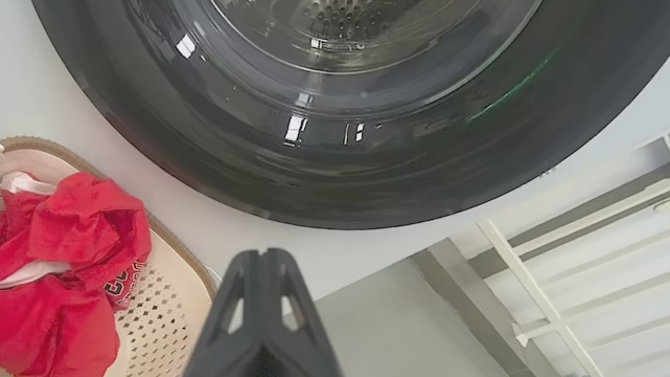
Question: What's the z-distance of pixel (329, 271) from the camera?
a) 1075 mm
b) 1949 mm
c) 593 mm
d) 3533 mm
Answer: c)

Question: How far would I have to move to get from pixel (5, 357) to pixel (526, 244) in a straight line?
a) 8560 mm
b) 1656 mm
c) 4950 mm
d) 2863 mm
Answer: b)

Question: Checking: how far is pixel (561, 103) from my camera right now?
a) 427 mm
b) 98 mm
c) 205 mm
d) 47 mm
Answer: a)

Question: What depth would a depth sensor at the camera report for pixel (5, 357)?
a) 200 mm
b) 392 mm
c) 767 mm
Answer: b)

